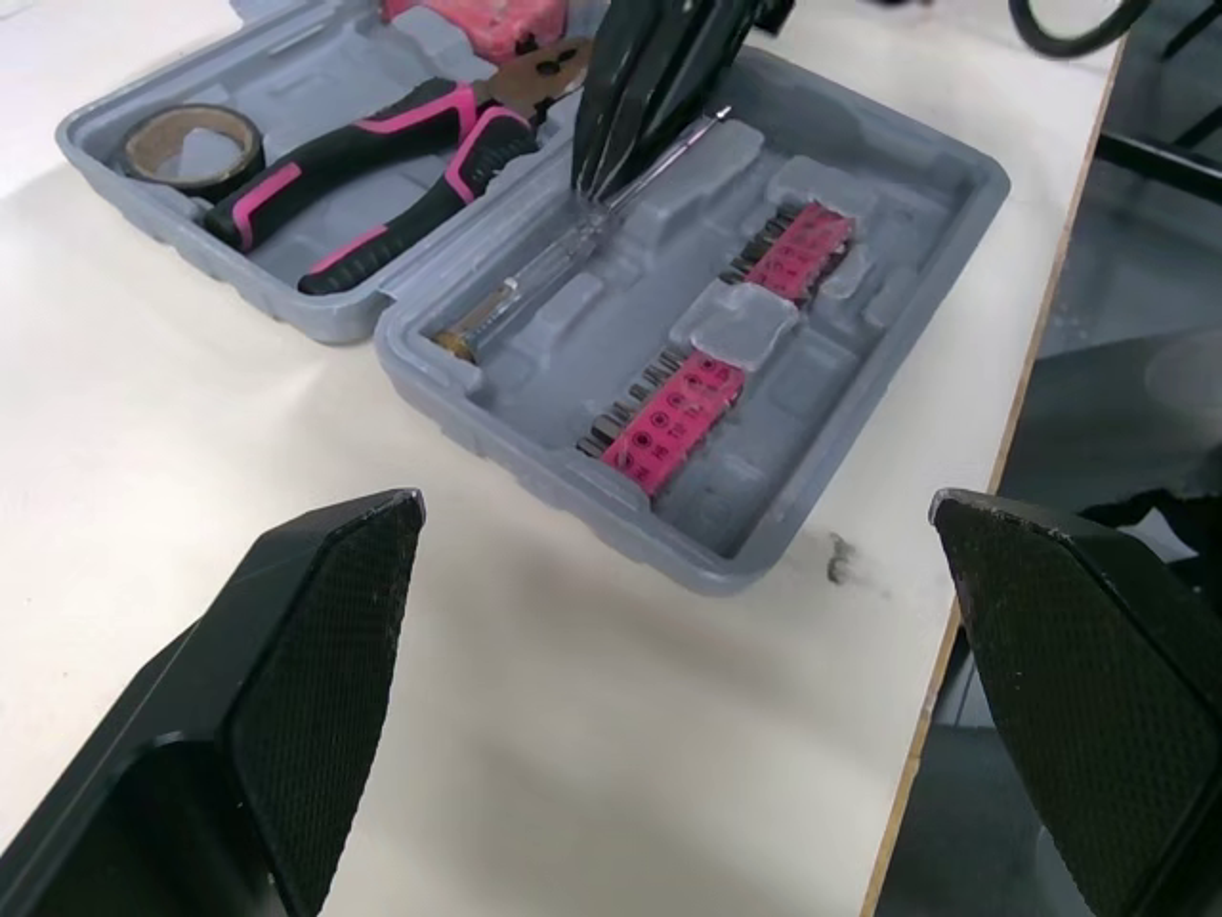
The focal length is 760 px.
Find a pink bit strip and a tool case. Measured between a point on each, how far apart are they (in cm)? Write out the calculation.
Pink bit strip: pixel (669, 428), depth ≈ 19.3 cm
Tool case: pixel (308, 67), depth ≈ 26.8 cm
Offset in the image plane ≈ 18.0 cm
Depth offset = 26.8 - 19.3 = 7.5 cm
Distance = √(offset in the image plane² + depth offset²) = √(18.0² + 7.5²) = 19.5 cm
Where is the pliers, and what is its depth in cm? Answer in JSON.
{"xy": [489, 115], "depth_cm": 25.0}
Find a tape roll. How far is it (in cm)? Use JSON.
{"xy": [155, 142], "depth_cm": 23.8}
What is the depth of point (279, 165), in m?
0.227
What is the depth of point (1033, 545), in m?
0.082
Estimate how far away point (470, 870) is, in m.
0.151
